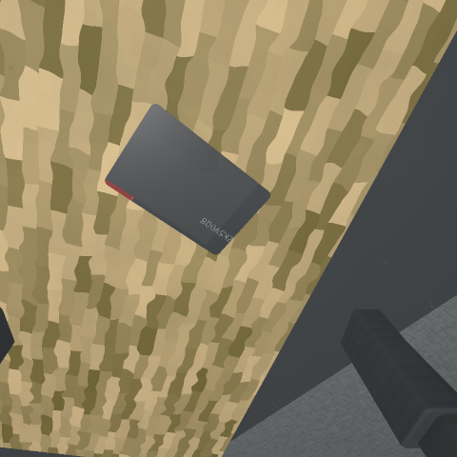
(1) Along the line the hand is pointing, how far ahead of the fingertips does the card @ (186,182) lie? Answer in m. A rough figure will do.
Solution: Approx. 0.10 m.
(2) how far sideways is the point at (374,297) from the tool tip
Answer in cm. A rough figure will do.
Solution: That's 14 cm to the right.
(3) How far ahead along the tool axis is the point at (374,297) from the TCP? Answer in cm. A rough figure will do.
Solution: Roughly 10 cm.
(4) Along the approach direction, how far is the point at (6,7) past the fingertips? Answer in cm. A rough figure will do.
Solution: 10 cm.
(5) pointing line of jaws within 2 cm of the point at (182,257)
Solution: No.
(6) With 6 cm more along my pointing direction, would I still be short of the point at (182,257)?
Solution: Yes.
